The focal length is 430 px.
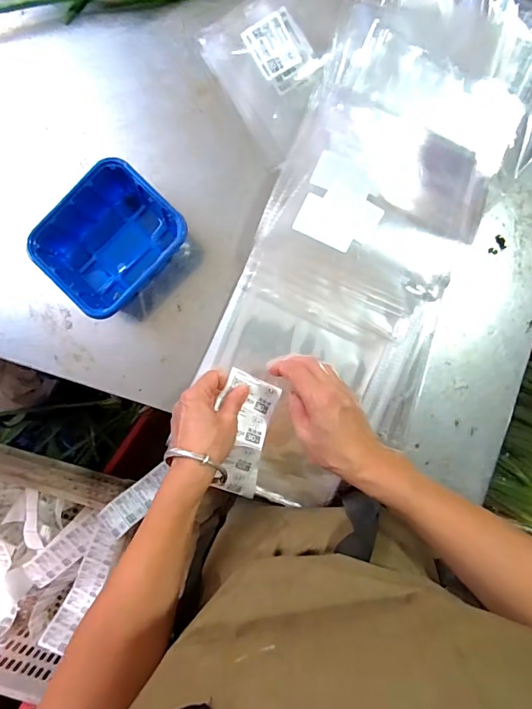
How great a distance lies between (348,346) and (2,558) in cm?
97.0

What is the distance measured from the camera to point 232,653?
0.788ft

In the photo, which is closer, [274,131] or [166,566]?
[166,566]

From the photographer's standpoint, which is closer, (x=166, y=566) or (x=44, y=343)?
(x=166, y=566)

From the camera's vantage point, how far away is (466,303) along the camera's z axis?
49.6cm

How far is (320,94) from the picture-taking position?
0.476m

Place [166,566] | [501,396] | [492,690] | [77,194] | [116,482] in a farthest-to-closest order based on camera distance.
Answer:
[116,482] > [501,396] > [77,194] > [166,566] > [492,690]

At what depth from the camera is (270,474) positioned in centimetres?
50.1

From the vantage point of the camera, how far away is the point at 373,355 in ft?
1.584

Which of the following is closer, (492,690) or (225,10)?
(492,690)

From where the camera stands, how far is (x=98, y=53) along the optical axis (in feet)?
1.631

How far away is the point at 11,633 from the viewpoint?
37.46 inches

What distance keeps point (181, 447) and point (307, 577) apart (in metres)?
0.166

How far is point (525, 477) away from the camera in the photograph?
3.621ft

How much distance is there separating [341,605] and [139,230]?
1.385ft

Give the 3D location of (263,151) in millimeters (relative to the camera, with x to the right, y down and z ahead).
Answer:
(-3, -235, 498)

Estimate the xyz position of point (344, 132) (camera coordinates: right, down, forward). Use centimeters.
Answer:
(8.3, -23.5, 45.4)

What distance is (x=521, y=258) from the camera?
19.67 inches

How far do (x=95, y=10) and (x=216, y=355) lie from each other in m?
0.436

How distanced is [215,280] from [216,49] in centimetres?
26.8

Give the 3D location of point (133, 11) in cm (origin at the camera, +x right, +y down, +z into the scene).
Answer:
(-15.7, -40.4, 50.7)

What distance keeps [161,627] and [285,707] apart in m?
0.178

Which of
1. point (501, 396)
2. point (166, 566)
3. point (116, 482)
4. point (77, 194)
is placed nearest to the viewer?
point (166, 566)
